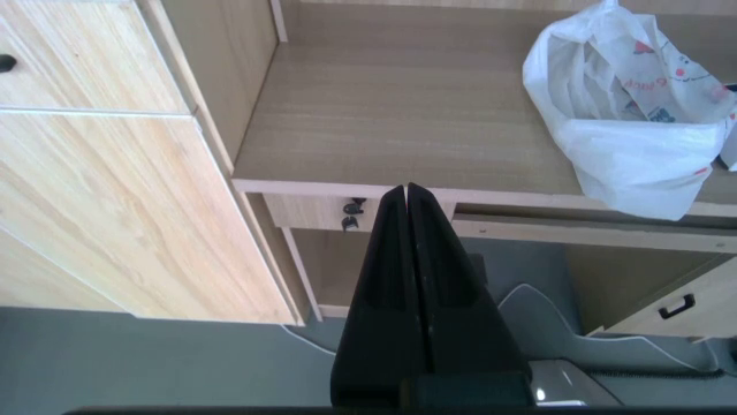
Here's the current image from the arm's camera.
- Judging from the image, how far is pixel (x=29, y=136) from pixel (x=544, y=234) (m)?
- 0.624 metres
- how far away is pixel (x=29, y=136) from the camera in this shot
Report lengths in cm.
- 39.9 centimetres
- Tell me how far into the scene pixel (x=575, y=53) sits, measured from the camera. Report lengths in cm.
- 54.1 centimetres
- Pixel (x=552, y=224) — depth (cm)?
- 50.6 centimetres
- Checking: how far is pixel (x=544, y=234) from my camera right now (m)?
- 0.520 metres
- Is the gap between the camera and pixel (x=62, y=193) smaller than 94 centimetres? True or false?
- true
